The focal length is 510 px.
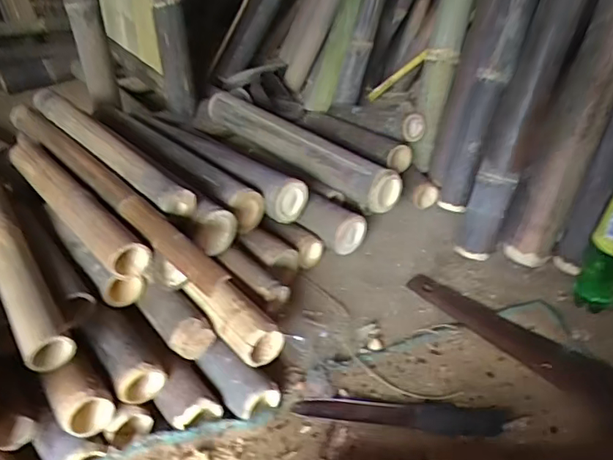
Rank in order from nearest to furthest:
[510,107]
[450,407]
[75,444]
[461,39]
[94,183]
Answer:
[75,444] < [450,407] < [94,183] < [510,107] < [461,39]

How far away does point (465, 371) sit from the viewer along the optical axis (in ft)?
2.289

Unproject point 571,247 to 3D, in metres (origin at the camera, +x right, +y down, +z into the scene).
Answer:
(0.436, 0.029, 0.844)

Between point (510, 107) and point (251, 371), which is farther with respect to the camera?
point (510, 107)

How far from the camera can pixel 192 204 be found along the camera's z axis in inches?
28.44

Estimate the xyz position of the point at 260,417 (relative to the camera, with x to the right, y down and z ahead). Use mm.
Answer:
(-58, 234, 643)

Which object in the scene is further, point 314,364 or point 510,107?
point 510,107

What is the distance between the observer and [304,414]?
2.109 ft

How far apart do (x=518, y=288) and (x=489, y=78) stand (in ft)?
1.197

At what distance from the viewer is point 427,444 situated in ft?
2.009

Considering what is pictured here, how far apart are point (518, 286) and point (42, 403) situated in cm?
69.5

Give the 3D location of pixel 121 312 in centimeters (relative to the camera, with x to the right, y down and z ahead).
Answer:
(-24.5, 10.9, 68.2)

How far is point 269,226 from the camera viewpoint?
2.834 ft

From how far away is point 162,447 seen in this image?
59.7 cm

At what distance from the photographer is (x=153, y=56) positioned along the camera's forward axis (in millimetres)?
1310

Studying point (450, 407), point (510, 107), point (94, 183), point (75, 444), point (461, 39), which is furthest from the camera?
point (461, 39)

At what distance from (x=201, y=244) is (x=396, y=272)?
33.0 cm

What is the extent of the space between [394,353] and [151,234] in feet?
1.210

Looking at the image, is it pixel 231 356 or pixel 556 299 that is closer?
pixel 231 356

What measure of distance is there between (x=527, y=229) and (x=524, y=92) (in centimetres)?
21.6

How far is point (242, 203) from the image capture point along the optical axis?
0.811 m

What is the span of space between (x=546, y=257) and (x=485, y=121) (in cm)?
25.2

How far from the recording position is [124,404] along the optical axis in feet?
1.972
